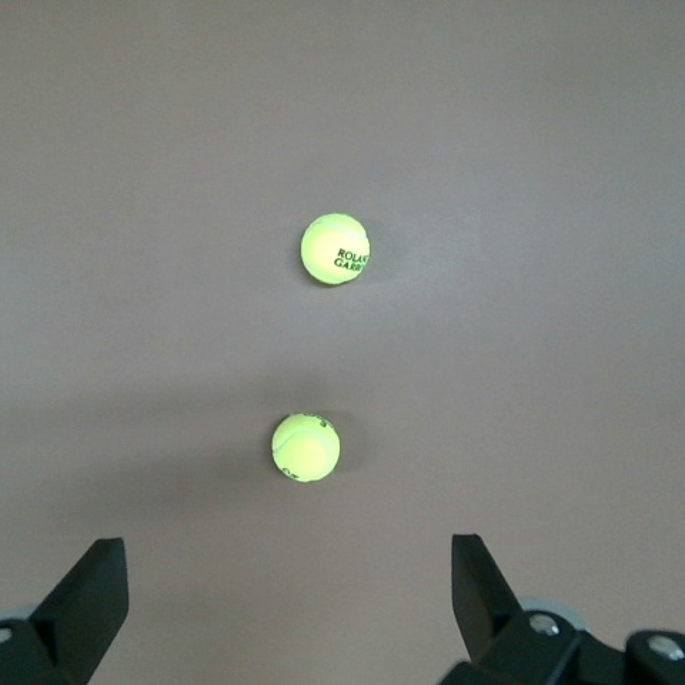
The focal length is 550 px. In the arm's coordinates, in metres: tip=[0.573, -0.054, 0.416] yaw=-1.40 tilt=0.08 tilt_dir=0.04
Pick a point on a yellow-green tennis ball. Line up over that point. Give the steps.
Yellow-green tennis ball: at (304, 441)
Going straight down, the gripper lands at: (308, 386)
Offset right in the image ≈ -0.004 m
Offset up in the image ≈ -0.047 m
Image right, in the arm's axes = (cos(yaw), sin(yaw)) = (cos(-1.40), sin(-1.40)) = (0.170, -0.985)
Image up, in the arm's axes = (-sin(yaw), cos(yaw)) = (0.985, 0.170)
Move = offset right * image right + offset up * image up = -0.004 * (0.170, -0.985) + (-0.047) * (0.985, 0.170) = (-0.047, -0.004) m
Target = tip + move = (0.573, -0.054) + (-0.047, -0.004) = (0.526, -0.058) m
Distance to move = sqrt((-0.047)^2 + (-0.004)^2) = 0.047 m
Lined up before moving (within 0.02 m)? 0.047 >= 0.02, so no
